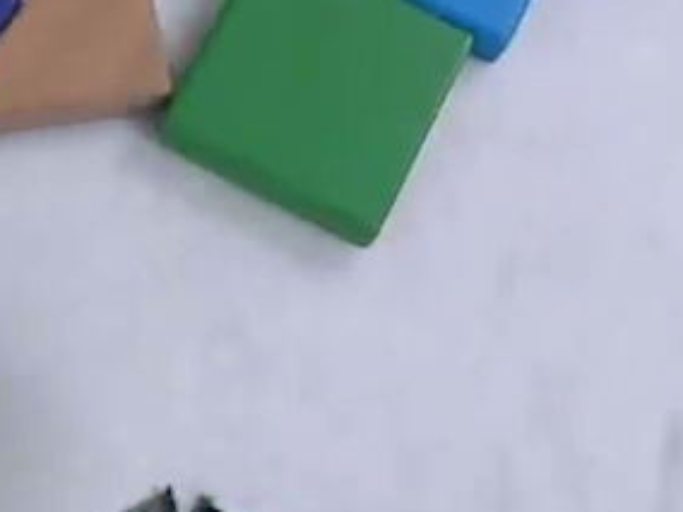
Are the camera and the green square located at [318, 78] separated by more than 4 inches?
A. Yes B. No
A.

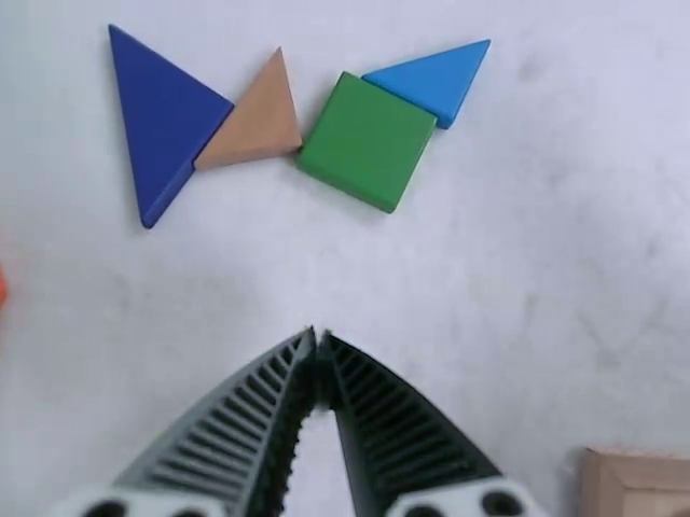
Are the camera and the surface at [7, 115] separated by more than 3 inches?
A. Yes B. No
A.

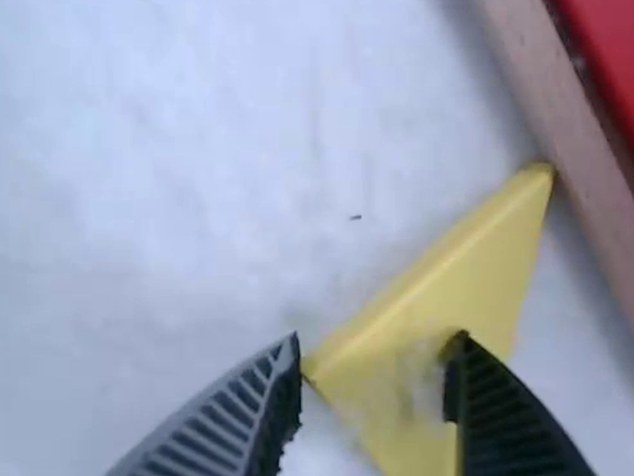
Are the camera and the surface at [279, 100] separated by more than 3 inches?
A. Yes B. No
A.

